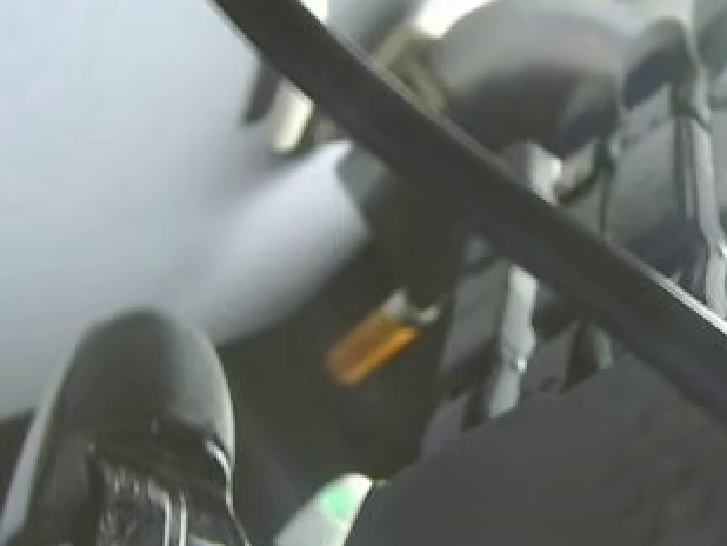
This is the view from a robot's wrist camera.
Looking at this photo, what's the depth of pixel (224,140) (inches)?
About 18.7 in.
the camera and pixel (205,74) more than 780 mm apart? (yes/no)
No.
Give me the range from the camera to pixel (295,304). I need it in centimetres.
About 94.8 cm.
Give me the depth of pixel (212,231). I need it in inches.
About 23.7 in.
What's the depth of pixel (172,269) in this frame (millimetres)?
About 635 mm.
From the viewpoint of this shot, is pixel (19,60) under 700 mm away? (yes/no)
Yes.
